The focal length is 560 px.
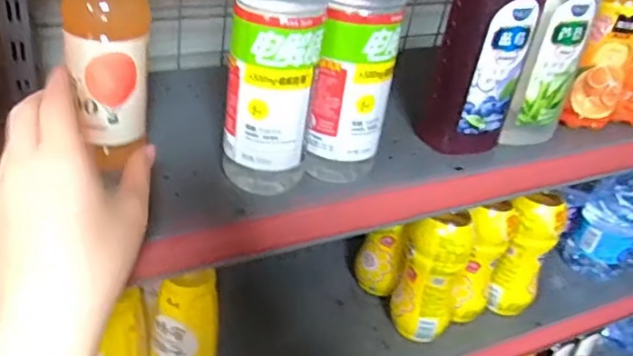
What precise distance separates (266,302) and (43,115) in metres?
0.520

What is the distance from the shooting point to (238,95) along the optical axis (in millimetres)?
392

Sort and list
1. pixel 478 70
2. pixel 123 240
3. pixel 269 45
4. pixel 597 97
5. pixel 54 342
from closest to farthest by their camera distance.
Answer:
pixel 54 342 → pixel 123 240 → pixel 269 45 → pixel 478 70 → pixel 597 97

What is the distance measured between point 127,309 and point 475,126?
341mm

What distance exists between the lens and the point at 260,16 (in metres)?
0.365

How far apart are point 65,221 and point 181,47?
39.3cm

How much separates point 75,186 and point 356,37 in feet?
0.719

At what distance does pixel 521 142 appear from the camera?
1.839 feet

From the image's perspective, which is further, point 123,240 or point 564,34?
point 564,34

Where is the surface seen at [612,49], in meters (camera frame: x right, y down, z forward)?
(0.273, -0.122, 0.576)

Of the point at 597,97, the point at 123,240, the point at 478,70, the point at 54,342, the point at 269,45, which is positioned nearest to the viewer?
the point at 54,342

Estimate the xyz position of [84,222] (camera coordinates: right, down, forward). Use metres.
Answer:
(-0.116, 0.023, 0.266)

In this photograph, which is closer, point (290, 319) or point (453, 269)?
point (453, 269)

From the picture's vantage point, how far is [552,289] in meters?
0.888

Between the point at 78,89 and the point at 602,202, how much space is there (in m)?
0.748

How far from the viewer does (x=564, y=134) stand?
2.015 feet

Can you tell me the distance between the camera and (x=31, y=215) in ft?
0.862

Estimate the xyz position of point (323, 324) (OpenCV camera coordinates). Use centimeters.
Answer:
(0.4, 18.8, 74.0)

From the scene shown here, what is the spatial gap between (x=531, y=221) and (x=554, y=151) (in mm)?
130

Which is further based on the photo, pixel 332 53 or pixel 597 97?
pixel 597 97

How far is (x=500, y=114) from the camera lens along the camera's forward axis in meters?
0.522

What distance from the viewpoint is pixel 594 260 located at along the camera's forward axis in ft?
2.862

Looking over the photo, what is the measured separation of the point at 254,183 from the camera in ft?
1.440
